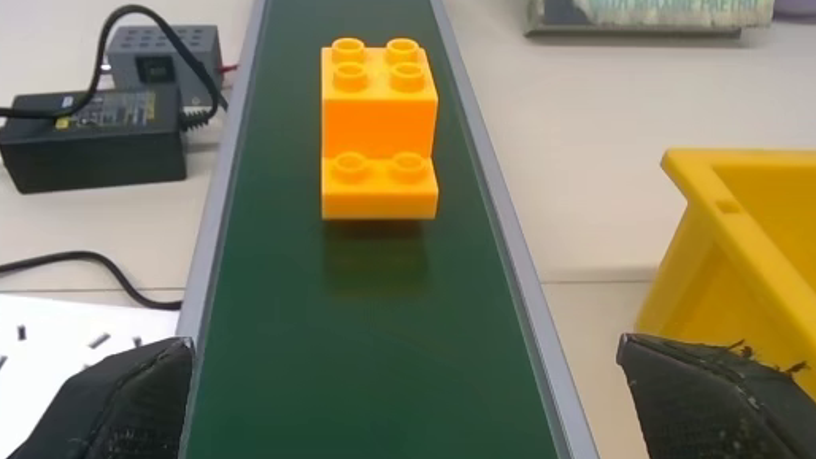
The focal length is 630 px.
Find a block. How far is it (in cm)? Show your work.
Pixel: (362, 186)
Opposite edges: (323, 186), (435, 184)
Size in the image = sqrt((435 - 323)^2 + (186 - 184)^2) = 112 px
Physical size ≈ 3.2 cm
Depth = focal length * physical size / size in the image = 630 * 3.2 / 112 = 18.0 cm
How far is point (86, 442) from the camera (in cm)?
6.6
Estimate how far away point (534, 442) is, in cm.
13.8
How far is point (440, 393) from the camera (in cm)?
14.7
